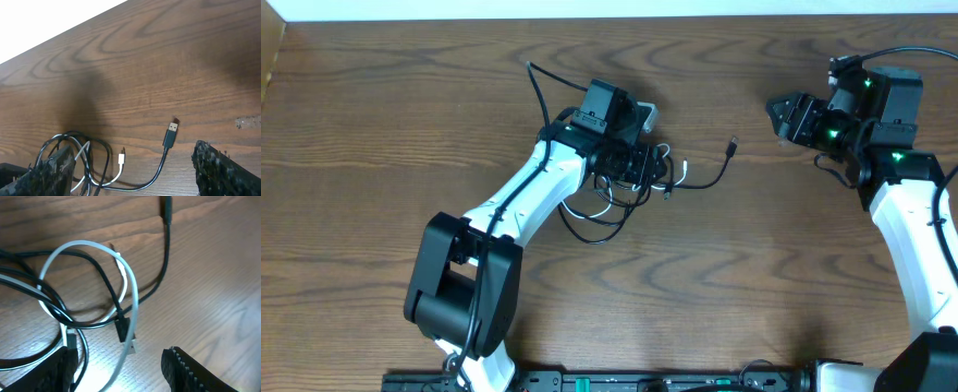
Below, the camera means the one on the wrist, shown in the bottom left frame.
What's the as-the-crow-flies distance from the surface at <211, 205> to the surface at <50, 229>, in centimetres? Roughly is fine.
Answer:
24 cm
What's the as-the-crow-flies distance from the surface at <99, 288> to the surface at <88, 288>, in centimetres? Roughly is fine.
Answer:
1 cm
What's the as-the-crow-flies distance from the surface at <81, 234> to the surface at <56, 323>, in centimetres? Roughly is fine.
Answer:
9 cm
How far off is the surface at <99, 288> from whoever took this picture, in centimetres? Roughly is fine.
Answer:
18 cm
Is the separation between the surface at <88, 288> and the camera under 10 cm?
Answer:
no
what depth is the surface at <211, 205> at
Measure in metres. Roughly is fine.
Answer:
0.27 m
